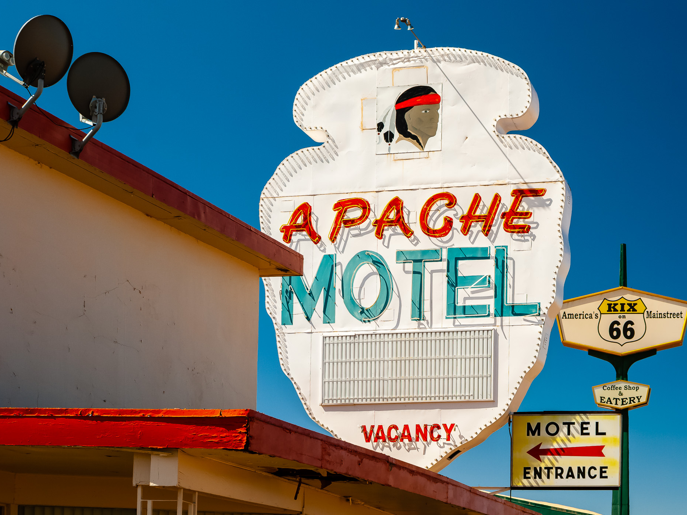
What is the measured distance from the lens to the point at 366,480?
767 cm

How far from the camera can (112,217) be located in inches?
387

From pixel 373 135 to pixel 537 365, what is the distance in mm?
4654

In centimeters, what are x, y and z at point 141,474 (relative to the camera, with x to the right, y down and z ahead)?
(-120, 129, 624)

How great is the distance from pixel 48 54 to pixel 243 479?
3436 mm

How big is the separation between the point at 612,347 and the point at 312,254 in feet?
19.5

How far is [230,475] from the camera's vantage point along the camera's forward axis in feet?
23.0

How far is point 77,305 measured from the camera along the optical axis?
916 centimetres

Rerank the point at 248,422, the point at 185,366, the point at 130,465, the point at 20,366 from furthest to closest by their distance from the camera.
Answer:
the point at 185,366 → the point at 20,366 → the point at 130,465 → the point at 248,422

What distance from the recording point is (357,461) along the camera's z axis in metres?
7.50

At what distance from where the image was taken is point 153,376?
398 inches

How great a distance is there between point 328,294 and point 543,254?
3.55 meters

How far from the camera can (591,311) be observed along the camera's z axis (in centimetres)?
1953

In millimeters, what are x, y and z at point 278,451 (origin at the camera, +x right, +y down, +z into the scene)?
(-395, 1170, 6319)

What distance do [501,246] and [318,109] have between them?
3.91 metres

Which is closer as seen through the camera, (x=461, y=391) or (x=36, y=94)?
(x=36, y=94)

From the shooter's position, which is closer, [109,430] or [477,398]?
[109,430]

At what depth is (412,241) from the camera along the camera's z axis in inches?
669

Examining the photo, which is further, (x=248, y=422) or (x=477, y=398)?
(x=477, y=398)

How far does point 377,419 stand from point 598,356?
5.07m

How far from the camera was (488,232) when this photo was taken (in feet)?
54.7

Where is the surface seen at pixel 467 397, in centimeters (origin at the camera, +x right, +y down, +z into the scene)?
(193, 217, 1630)

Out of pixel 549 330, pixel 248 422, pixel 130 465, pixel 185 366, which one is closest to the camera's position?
pixel 248 422
